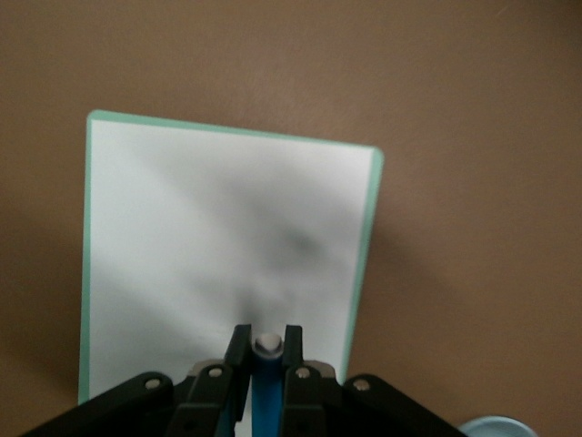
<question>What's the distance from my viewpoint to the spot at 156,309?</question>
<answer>about 284 mm</answer>
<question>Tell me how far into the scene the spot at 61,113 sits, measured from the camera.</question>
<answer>about 263 mm</answer>
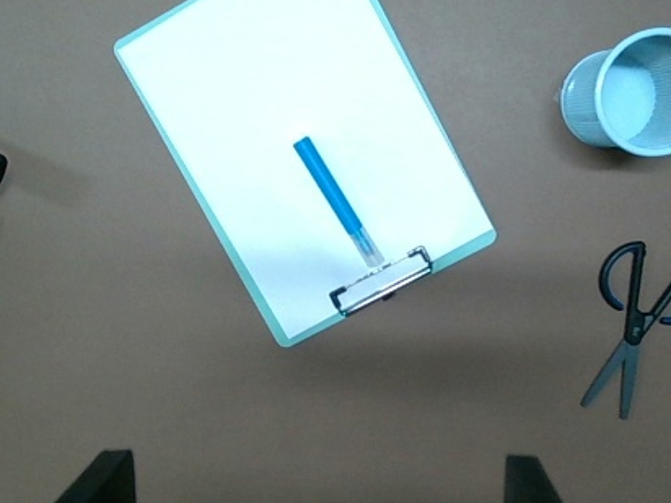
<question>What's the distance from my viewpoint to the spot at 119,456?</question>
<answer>about 147 mm</answer>
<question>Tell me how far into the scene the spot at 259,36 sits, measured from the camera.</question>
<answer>about 543 mm</answer>
